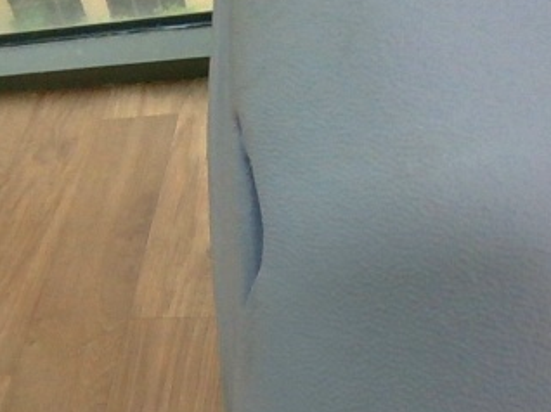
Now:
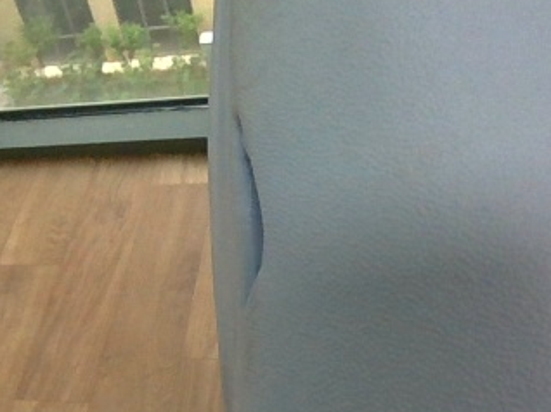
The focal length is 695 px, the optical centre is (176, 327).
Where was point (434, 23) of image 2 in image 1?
moved
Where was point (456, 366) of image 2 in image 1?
moved
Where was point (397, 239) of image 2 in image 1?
moved
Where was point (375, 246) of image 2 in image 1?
moved
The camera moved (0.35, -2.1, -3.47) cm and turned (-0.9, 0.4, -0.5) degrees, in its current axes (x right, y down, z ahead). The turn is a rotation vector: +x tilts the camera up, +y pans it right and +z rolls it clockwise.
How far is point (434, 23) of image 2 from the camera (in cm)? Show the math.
In image 1: it moved, so can't triangulate
Depth by eye ≈ 7.1 cm
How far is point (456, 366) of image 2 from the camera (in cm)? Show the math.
In image 1: it moved, so can't triangulate
Depth by eye ≈ 6.5 cm
